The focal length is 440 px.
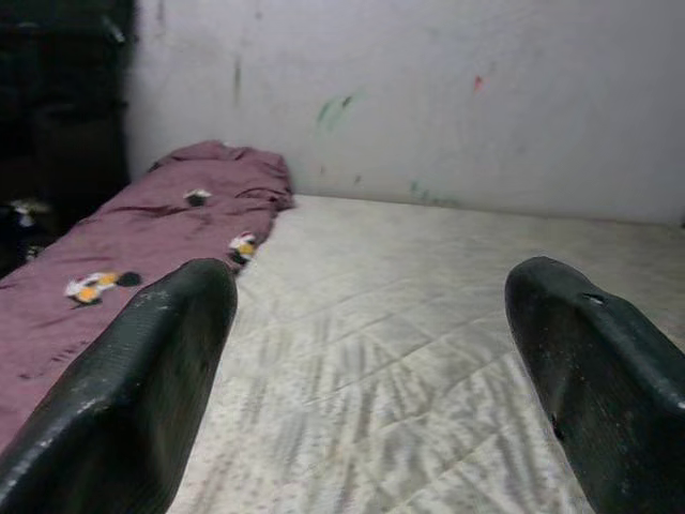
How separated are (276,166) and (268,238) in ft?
1.083

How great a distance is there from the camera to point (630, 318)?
6.8 cm

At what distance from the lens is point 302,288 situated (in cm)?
89.6

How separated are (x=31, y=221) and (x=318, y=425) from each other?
41.88 inches

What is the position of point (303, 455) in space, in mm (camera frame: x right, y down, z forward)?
(-52, 247, 537)

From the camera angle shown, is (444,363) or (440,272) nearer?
(444,363)

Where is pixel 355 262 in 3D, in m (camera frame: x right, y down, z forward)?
(0.022, 0.018, 1.008)

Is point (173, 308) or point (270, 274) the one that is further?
point (270, 274)

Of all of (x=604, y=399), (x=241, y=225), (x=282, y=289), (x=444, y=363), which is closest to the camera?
(x=604, y=399)

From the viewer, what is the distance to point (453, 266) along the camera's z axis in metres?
1.027

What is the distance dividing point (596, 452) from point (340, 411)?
0.571 m

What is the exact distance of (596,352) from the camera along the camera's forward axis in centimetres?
6.8

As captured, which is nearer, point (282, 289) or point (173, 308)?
point (173, 308)

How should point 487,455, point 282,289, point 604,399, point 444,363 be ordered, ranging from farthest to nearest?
point 282,289 → point 444,363 → point 487,455 → point 604,399

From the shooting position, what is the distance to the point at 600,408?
6.8cm

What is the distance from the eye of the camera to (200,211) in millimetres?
1127

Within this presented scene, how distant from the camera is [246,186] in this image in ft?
4.051

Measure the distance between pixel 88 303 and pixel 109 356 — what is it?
0.839 m

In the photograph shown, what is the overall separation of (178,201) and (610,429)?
1.185 m

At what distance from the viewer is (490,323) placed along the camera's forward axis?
822 millimetres

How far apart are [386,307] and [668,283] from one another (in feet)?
2.261

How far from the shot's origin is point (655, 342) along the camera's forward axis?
0.063 m

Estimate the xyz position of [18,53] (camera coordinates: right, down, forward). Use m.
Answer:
(-0.718, -0.443, 0.961)
